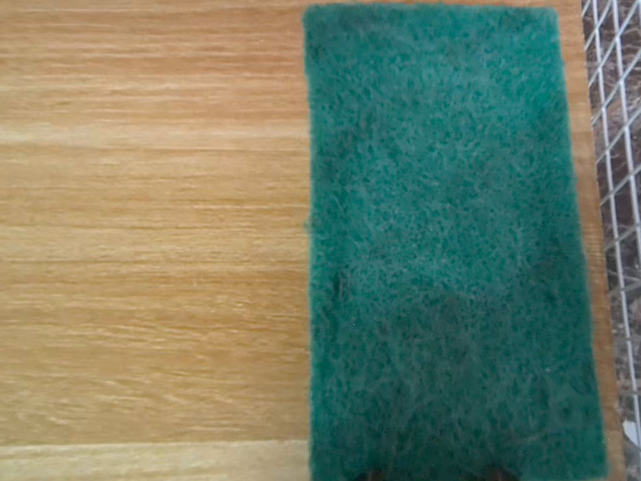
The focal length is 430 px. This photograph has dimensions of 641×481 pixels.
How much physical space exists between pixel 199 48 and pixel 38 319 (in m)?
0.086

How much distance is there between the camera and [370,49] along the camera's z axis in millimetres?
118

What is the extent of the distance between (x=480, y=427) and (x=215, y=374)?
0.237ft

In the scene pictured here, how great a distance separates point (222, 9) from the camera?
0.153m

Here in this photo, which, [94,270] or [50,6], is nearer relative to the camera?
[94,270]

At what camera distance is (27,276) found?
0.466 feet

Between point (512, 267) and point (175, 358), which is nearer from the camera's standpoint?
point (512, 267)

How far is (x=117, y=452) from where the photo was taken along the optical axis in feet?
0.417

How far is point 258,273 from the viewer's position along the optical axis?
131 mm

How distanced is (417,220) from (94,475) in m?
0.102

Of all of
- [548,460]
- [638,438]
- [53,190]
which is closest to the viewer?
[548,460]

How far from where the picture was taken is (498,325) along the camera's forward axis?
0.096 meters

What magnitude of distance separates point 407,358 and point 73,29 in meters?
0.142

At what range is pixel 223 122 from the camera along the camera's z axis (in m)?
0.144

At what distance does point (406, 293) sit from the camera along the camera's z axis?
10.2 cm

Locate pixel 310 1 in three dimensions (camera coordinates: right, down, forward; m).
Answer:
(-0.001, -0.073, 0.149)

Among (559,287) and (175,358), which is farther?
(175,358)

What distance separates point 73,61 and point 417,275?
0.125 metres

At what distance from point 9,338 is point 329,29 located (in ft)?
0.377

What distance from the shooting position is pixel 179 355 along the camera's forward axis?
0.425ft

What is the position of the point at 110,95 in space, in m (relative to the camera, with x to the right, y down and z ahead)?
(-0.060, -0.041, 0.152)

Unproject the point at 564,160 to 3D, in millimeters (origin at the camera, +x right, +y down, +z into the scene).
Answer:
(63, -19, 101)

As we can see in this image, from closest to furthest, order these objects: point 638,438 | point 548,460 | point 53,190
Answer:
1. point 548,460
2. point 638,438
3. point 53,190
